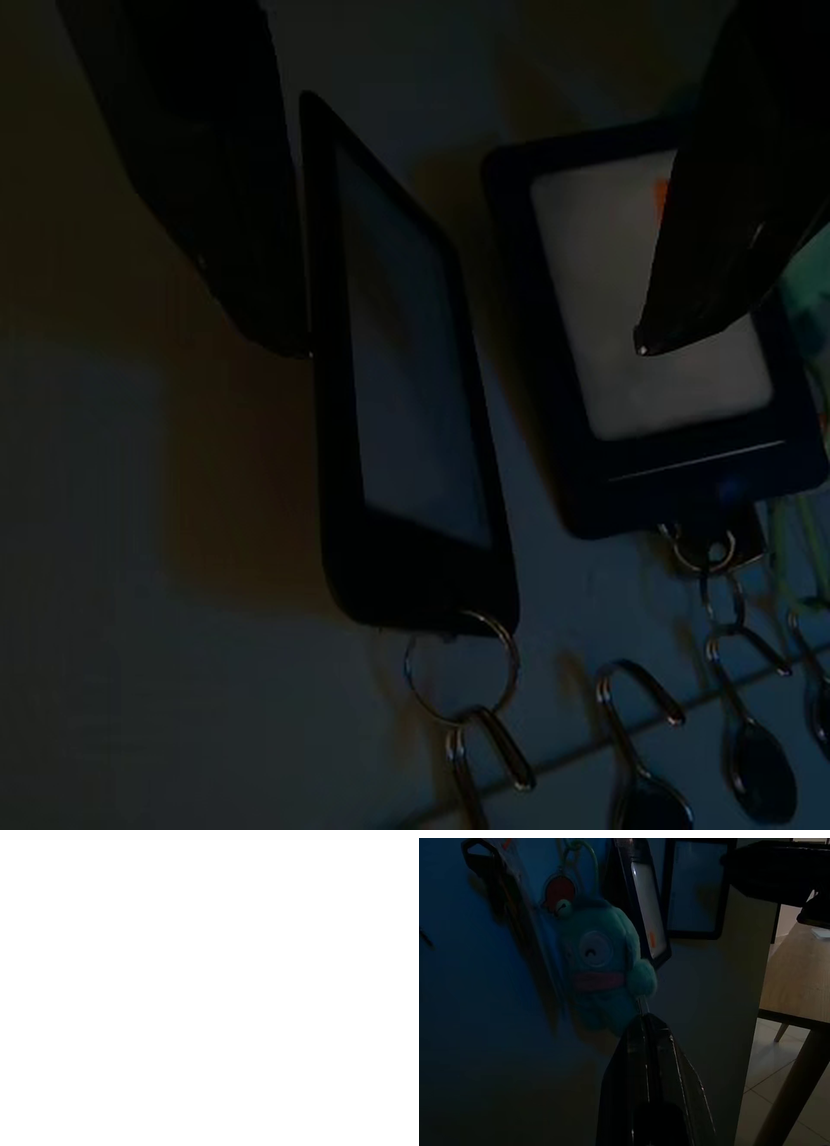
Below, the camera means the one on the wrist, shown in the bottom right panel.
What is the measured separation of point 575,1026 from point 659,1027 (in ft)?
0.473

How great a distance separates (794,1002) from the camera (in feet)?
1.446

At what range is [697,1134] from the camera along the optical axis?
0.062 m

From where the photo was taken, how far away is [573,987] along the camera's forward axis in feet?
0.609

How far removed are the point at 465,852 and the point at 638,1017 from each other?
13.4 centimetres

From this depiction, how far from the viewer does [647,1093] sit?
6.9cm

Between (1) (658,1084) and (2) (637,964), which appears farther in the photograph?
(2) (637,964)

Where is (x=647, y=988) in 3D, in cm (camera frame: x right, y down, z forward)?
(1.4, -0.1, 17.0)

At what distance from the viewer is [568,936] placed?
177mm

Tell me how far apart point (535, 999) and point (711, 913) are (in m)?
0.186

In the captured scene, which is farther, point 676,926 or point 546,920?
point 676,926

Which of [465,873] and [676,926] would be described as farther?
[676,926]

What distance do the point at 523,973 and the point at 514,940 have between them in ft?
0.079

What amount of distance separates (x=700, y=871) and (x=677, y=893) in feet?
0.095

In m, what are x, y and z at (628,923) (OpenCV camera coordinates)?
(0.001, -0.044, 0.172)

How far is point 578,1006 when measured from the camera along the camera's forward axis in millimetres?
195

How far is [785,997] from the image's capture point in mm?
457

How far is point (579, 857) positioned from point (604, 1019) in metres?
0.121

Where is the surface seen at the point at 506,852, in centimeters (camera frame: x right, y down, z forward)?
(-7.1, -8.2, 15.3)

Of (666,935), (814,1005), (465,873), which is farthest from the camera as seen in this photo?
(814,1005)

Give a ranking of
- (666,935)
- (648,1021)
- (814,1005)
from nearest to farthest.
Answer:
(648,1021) < (666,935) < (814,1005)

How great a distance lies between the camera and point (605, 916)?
16.9cm

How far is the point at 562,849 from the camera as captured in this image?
0.183m
